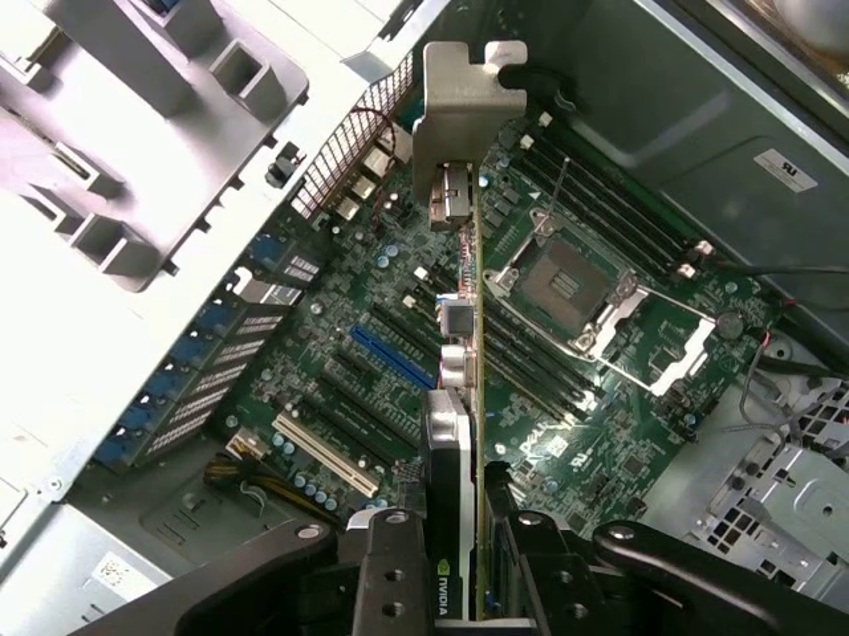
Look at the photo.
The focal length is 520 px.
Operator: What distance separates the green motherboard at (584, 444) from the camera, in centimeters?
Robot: 37.7 centimeters
